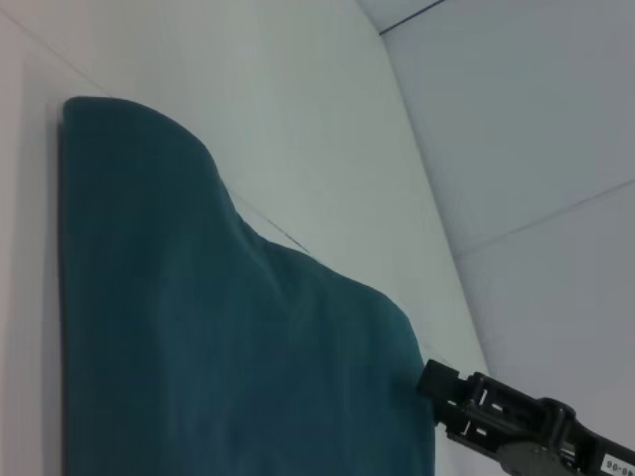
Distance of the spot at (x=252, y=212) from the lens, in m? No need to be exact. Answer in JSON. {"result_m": 0.52}
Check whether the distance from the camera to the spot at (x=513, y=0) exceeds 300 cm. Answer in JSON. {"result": false}
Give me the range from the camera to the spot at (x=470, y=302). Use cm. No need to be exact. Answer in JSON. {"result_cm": 100}
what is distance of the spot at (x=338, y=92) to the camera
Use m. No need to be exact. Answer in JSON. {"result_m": 0.85}
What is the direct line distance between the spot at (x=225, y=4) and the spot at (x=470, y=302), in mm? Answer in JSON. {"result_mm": 513}
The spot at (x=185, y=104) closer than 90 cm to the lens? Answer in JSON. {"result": true}
